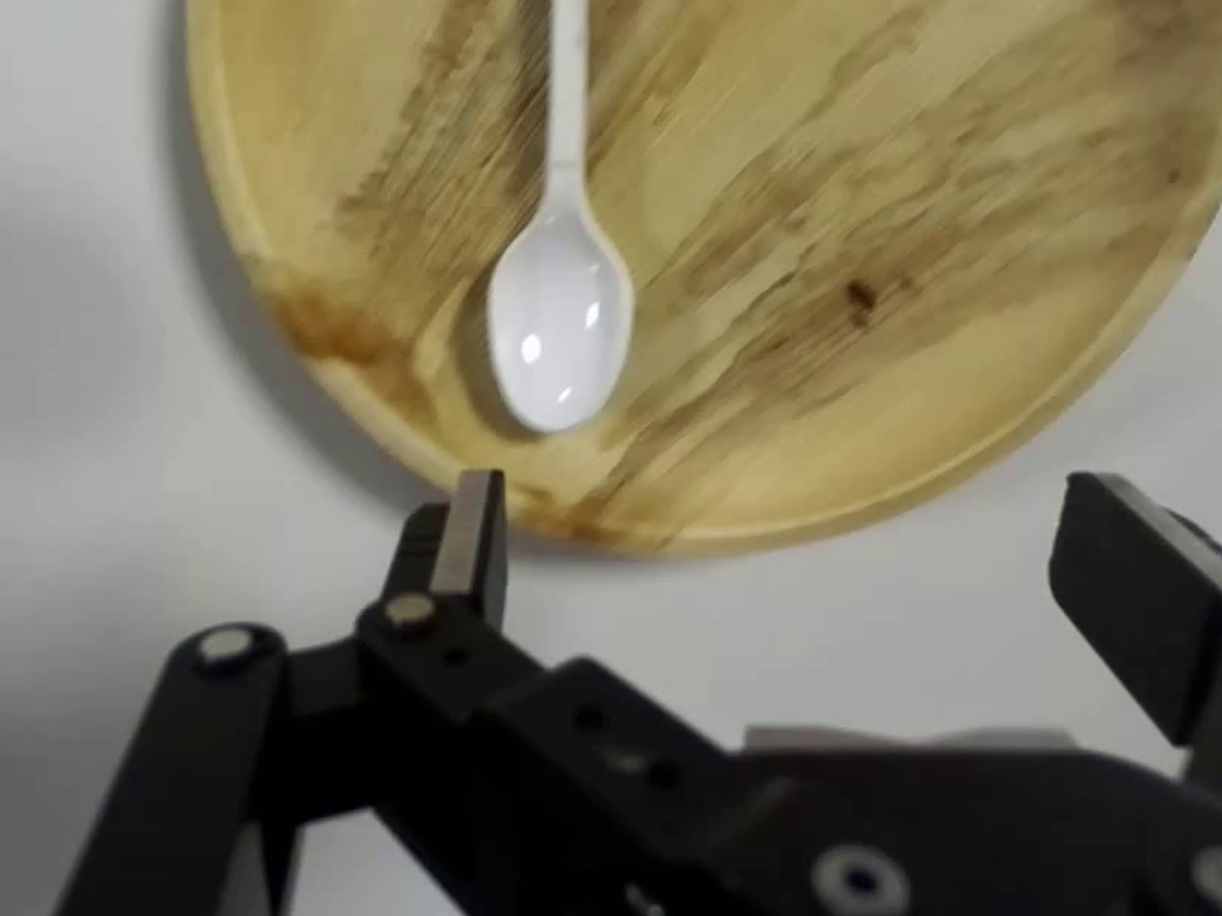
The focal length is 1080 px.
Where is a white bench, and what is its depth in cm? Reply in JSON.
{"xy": [783, 636], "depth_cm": 37.3}
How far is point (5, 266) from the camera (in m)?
0.31
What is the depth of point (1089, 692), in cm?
39.3
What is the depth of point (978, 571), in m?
0.37
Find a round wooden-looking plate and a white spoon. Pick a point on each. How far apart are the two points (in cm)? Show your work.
Round wooden-looking plate: pixel (946, 133), depth ≈ 28.0 cm
White spoon: pixel (562, 310), depth ≈ 29.1 cm
Offset across the image ≈ 10.9 cm
Depth offset = 29.1 − 28.0 = 1.1 cm
Straight-line distance = √(offset across the image² + depth offset²) = √(10.9² + 1.1²) = 11.0 cm
